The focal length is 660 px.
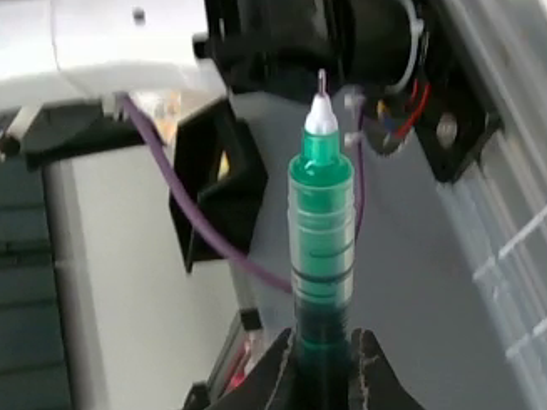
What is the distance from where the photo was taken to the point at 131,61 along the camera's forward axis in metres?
0.376

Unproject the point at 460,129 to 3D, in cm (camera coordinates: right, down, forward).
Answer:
(11.7, -4.7, 40.4)

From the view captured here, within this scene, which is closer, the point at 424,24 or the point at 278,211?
the point at 424,24

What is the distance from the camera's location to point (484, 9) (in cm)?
39.4

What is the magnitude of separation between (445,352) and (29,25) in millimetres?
323

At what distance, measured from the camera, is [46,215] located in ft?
8.312

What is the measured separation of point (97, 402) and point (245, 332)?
1575 millimetres

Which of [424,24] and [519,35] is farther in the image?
[424,24]

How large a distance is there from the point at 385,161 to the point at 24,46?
0.865 ft

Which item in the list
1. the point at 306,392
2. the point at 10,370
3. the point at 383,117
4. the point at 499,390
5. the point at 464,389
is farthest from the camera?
the point at 10,370

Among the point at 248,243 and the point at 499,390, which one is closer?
the point at 499,390

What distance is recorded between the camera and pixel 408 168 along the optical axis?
18.80 inches

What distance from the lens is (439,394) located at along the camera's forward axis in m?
0.452

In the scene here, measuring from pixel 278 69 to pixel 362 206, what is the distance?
0.200m

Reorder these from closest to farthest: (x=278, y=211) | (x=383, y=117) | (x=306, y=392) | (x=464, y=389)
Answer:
(x=306, y=392), (x=464, y=389), (x=383, y=117), (x=278, y=211)

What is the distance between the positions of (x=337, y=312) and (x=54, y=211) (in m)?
2.596

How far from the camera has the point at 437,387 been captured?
1.488 feet

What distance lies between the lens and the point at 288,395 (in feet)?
0.336

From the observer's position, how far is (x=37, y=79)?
1.238ft

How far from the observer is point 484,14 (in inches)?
15.51

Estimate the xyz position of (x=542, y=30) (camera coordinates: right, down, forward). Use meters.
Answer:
(0.144, -0.094, 0.345)

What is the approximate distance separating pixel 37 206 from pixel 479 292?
2.357m

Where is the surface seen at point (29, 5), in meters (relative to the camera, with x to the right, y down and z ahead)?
(-0.130, -0.106, 0.382)
